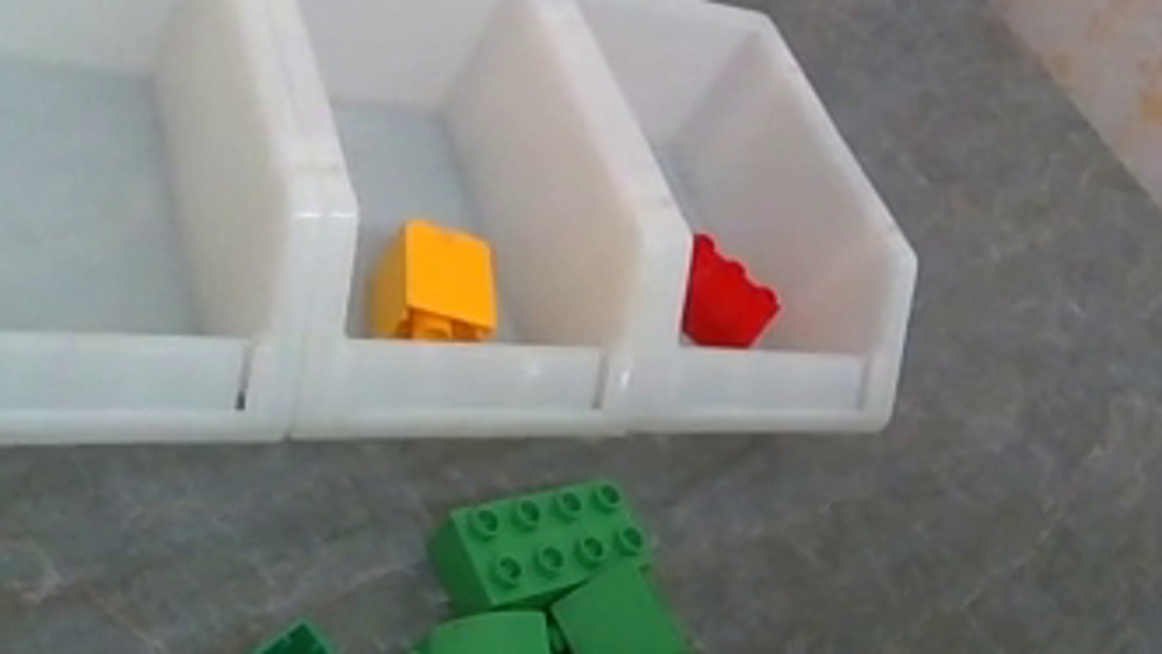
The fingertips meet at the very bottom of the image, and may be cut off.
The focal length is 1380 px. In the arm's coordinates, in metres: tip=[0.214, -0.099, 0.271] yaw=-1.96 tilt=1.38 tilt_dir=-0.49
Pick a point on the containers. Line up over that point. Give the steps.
Containers: at (50, 382)
Going straight down, the gripper lands: below the image
Gap right in the image ≈ -0.034 m
Gap up in the image ≈ 0.185 m
Image right, in the arm's axes = (cos(yaw), sin(yaw)) = (cos(-1.96), sin(-1.96)) = (-0.379, -0.925)
Image up, in the arm's axes = (-sin(yaw), cos(yaw)) = (0.925, -0.379)
Move = gap right × image right + gap up × image up = -0.034 × (-0.379, -0.925) + 0.185 × (0.925, -0.379) = (0.184, -0.039) m
Goal = tip + move = (0.214, -0.099) + (0.184, -0.039) = (0.398, -0.138) m
Distance to move = √(0.184² + (-0.039)²) = 0.188 m
Lined up already (within 0.02 m)? 0.188 ≥ 0.02, so no
